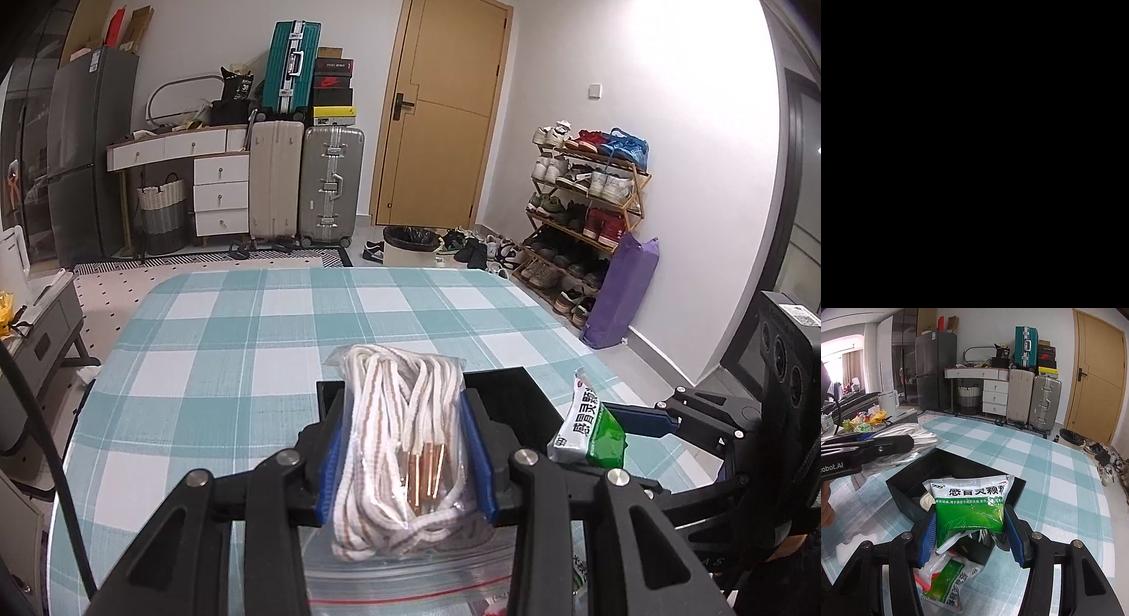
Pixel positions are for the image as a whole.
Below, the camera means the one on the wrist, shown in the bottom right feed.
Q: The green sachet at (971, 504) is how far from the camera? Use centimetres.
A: 10.9
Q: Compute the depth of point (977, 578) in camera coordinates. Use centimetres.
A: 14.5
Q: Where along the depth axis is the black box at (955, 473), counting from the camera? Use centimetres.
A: 26.8
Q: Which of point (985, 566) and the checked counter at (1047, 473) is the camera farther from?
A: checked counter at (1047, 473)
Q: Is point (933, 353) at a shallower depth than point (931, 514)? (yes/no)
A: no
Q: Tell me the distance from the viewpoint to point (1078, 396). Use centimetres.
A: 157.3
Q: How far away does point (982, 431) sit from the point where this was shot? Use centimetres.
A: 52.2
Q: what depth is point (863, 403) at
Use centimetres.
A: 134.5
